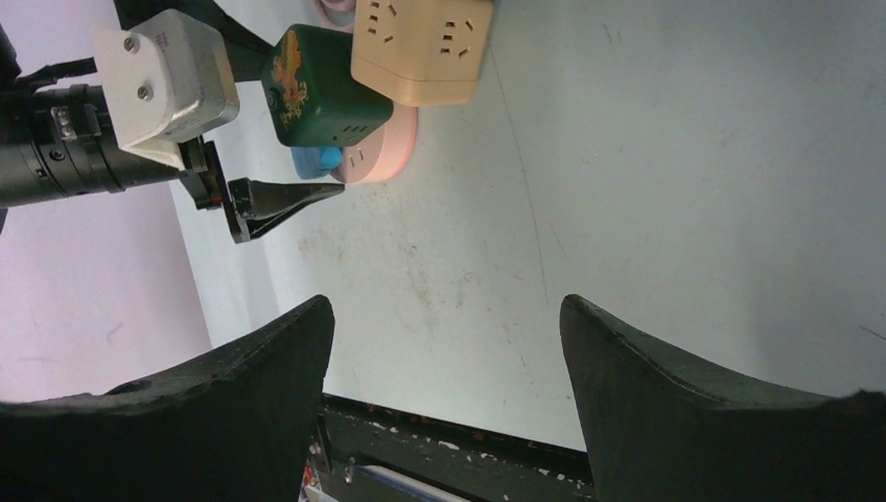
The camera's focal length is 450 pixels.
Lining my fingers up with the beige socket cube near column 423, row 47 takes a sideways move of 1 cm left.
Moving straight along its axis, the tool tip reaches the level of the beige socket cube near column 423, row 47 after 14 cm.
